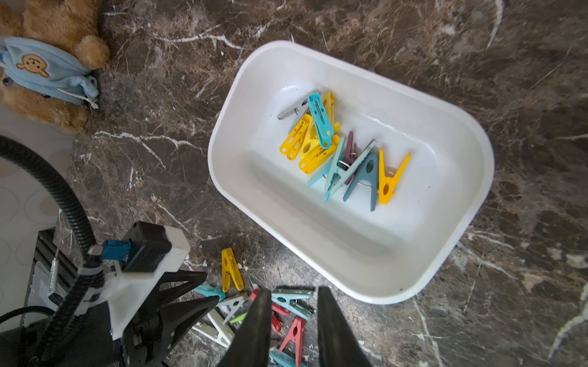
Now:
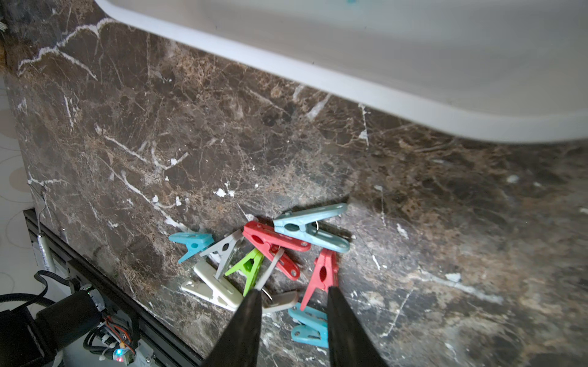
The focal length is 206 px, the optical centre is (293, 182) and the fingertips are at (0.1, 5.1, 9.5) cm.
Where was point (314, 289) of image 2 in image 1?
[288, 340]
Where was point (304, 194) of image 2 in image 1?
[291, 280]
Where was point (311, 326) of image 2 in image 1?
[283, 364]
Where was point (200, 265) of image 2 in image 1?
[212, 313]
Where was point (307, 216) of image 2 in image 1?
[291, 295]
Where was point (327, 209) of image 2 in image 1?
[302, 293]
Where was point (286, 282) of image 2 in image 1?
[271, 333]
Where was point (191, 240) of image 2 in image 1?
[209, 293]
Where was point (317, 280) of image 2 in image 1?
[291, 334]
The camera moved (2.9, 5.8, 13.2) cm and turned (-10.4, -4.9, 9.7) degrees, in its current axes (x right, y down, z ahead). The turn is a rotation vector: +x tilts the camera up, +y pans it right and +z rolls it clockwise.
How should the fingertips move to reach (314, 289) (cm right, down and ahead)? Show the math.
Match in image 1: (288, 340)
Lens distortion: small, but non-square pixels can throw off triangulation
Depth by eye ≈ 15.0 cm
Right of the camera ≈ 1.5 cm
Down from the camera ≈ 7.3 cm
From the fingertips = (right, down, depth) - fingertips = (1.5, 7.3, 15.0) - (0.1, 5.1, 9.5) = (1.4, 2.2, 5.5) cm
Between the fingers? no
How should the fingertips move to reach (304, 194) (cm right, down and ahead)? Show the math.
Match in image 1: (291, 280)
Lens distortion: small, but non-square pixels can throw off triangulation
Depth by eye ≈ 15.1 cm
Right of the camera = (x - centre x) * depth / focal length = (304 - 293) * 15.1 / 206 = 0.8 cm
Down from the camera = (y - centre y) * depth / focal length = (194 - 182) * 15.1 / 206 = 0.9 cm
From the fingertips = (right, down, depth) - fingertips = (0.8, 0.9, 15.1) - (0.1, 5.1, 9.5) = (0.7, -4.2, 5.6) cm
Between the fingers? no
